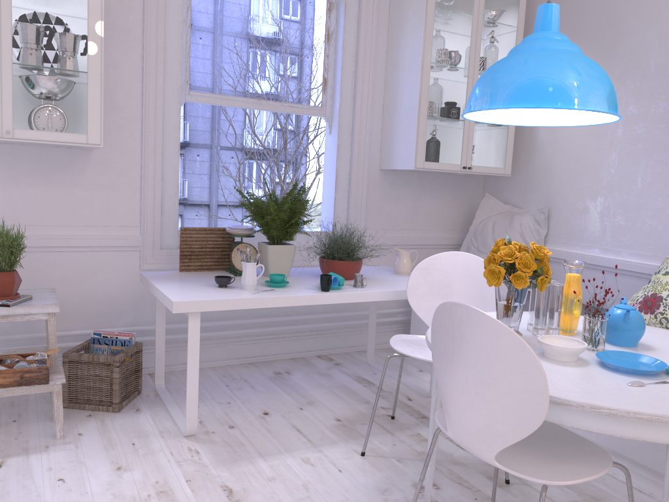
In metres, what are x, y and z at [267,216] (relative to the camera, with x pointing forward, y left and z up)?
(2.91, 0.34, 0.17)

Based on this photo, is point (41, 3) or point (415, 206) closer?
point (41, 3)

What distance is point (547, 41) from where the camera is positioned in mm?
2019

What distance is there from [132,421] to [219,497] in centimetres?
78

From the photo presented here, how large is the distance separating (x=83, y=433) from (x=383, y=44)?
288 cm

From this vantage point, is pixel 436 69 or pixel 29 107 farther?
pixel 436 69

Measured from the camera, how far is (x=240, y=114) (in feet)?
22.4

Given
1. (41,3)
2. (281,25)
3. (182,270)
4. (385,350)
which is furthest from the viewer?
(385,350)

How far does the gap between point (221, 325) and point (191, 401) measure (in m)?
1.07

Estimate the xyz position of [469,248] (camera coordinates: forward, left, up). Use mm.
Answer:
(4143, -965, 21)

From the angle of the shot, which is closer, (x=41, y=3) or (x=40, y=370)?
(x=40, y=370)

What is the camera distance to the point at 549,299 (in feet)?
6.82

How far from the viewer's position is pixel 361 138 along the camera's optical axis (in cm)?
382

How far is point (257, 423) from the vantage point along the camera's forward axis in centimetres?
270

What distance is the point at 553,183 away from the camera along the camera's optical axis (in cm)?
382

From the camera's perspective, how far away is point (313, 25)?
3.72m

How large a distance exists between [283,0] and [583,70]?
2.24 metres

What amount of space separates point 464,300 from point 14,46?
2.28 meters

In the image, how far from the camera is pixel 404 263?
333 centimetres

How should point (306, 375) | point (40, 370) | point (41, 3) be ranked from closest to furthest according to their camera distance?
1. point (40, 370)
2. point (41, 3)
3. point (306, 375)

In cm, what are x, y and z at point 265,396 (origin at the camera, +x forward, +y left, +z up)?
(304, 36, -76)

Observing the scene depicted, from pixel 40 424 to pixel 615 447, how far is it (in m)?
2.57

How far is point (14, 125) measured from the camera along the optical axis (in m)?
2.53
